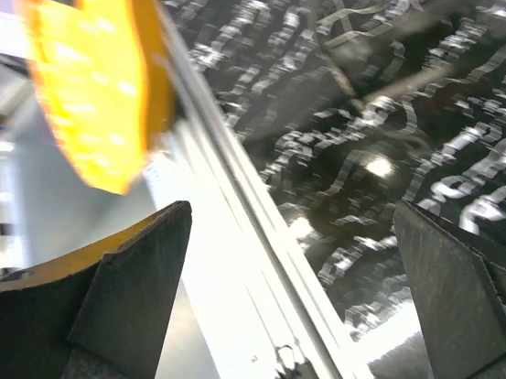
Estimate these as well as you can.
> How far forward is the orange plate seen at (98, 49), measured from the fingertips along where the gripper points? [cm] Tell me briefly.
About 12.6 centimeters, forward only.
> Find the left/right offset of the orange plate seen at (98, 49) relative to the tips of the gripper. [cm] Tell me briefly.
Should be 12.8 centimeters to the left.
